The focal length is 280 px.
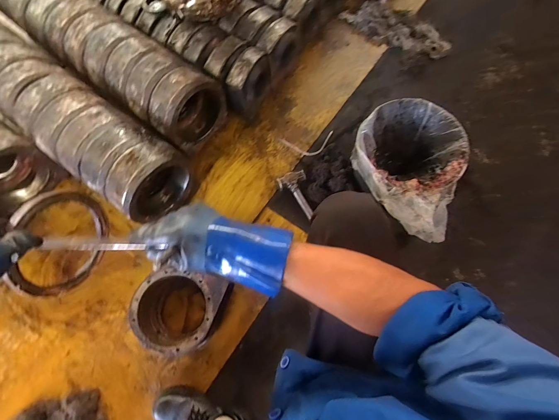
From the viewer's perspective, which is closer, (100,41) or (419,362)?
(419,362)

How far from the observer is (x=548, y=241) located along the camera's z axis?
33.51 inches

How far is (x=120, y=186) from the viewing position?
2.347 feet

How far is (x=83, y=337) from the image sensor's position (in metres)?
0.81

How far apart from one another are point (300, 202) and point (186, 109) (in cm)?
49.7

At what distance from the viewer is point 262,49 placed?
89.6 cm

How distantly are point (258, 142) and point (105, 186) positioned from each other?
0.50 meters

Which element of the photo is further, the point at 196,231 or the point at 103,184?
the point at 103,184

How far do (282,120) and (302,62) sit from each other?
10.90 inches

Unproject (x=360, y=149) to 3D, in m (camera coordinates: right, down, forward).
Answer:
(0.225, -0.167, 0.781)

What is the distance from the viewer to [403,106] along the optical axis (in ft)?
2.80

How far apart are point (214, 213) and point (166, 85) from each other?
0.55 m

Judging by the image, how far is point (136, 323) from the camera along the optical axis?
73.2cm

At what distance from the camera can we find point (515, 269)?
999mm

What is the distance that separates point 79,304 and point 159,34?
88.1 cm

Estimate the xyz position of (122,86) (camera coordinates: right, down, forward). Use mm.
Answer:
(-461, -363, 826)

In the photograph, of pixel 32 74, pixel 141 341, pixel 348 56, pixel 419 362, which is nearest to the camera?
pixel 419 362

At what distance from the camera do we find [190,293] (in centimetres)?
85.5

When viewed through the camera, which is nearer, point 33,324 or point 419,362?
point 419,362

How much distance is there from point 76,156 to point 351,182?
0.80 meters

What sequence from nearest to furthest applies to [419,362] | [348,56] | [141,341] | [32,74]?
[419,362] < [141,341] < [32,74] < [348,56]

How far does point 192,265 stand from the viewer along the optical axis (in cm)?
37.8

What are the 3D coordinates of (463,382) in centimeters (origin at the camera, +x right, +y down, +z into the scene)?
(19.5, 18.3, 29.9)
